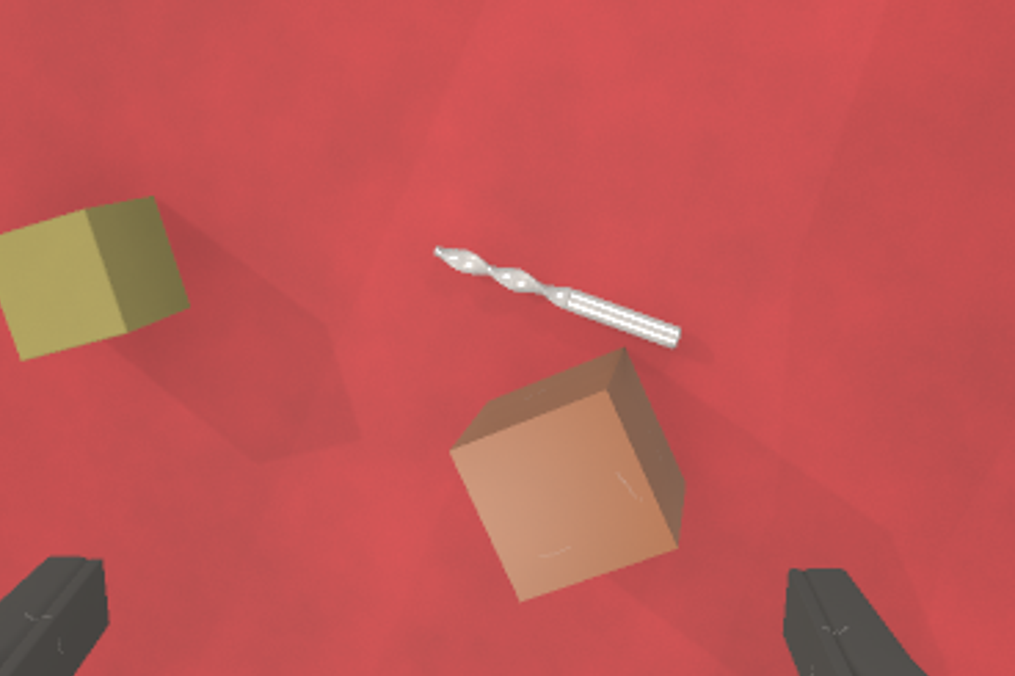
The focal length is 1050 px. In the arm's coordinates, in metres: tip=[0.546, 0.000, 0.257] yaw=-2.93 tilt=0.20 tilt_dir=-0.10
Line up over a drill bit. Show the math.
Drill bit: pixel (566, 299)
Spot straight below the gripper: (605, 316)
Error right in the picture: about -0.011 m
Error up in the picture: about 0.004 m
Picture right, in the arm's axes = (cos(yaw), sin(yaw)) = (cos(-2.93), sin(-2.93)) = (-0.978, -0.210)
Picture up, in the arm's axes = (-sin(yaw), cos(yaw)) = (0.210, -0.978)
Move = error right * picture right + error up * picture up = -0.011 * (-0.978, -0.210) + 0.004 * (0.210, -0.978) = (0.012, -0.002) m
Goal = tip + move = (0.546, 0.000) + (0.012, -0.002) = (0.558, -0.002) m
Distance to move = sqrt(0.012^2 + (-0.002)^2) = 0.012 m
Lined up before moving (within 0.02 m)? 0.012 < 0.02, so yes
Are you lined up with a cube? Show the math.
Cube: pixel (572, 475)
Spot straight below the gripper: (605, 316)
Error right in the picture: about -0.003 m
Error up in the picture: about -0.032 m
Picture right, in the arm's axes = (cos(yaw), sin(yaw)) = (cos(-2.93), sin(-2.93)) = (-0.978, -0.210)
Picture up, in the arm's axes = (-sin(yaw), cos(yaw)) = (0.210, -0.978)
Move = error right * picture right + error up * picture up = -0.003 * (-0.978, -0.210) + (-0.032) * (0.210, -0.978) = (-0.004, 0.032) m
Goal = tip + move = (0.546, 0.000) + (-0.004, 0.032) = (0.542, 0.032) m
Distance to move = sqrt((-0.004)^2 + 0.032^2) = 0.032 m
Lined up (within 0.02 m)? 0.032 >= 0.02, so no
